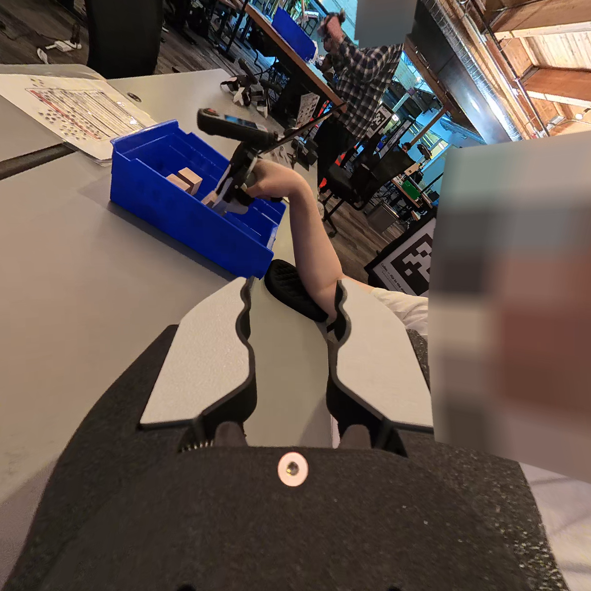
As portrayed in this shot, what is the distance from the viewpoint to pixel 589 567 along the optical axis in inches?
7.93

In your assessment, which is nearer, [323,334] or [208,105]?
[323,334]

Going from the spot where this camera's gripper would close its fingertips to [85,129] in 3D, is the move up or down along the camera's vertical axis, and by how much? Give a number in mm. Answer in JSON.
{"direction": "up", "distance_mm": 305}

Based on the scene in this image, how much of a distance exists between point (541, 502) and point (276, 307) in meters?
0.435

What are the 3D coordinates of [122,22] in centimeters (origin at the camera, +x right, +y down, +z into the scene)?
(-60.5, -95.5, 86.6)

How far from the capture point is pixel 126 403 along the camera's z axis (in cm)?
6.5

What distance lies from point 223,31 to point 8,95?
6.796 meters

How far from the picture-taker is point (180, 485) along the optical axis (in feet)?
0.153

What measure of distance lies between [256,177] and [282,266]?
20.2 cm

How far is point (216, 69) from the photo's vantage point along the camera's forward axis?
4.670ft

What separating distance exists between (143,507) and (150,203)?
18.08 inches

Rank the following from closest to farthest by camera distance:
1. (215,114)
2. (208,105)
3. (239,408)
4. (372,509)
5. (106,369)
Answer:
(372,509) < (239,408) < (106,369) < (215,114) < (208,105)

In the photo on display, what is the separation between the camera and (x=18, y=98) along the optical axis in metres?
0.414

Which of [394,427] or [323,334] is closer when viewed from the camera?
[394,427]

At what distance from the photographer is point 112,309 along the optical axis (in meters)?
0.319

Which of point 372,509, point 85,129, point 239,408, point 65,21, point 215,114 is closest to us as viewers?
point 372,509

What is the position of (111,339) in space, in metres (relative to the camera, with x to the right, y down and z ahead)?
(-0.222, 0.053, 0.300)

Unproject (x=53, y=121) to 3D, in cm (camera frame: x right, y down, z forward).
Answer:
(-42.1, -30.2, 43.1)

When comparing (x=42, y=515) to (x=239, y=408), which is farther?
(x=239, y=408)

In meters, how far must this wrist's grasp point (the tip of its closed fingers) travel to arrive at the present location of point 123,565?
0.120

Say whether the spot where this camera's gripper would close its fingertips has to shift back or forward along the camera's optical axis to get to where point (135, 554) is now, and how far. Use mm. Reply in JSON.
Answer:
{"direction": "back", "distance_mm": 105}

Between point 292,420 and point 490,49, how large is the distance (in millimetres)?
6887

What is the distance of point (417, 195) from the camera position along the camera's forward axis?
4.214m

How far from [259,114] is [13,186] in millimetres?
1436

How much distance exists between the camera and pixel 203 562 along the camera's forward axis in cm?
3.8

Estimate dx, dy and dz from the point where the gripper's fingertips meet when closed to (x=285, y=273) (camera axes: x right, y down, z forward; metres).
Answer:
(-0.023, -0.045, 0.441)

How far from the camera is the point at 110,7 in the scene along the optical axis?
2.640 feet
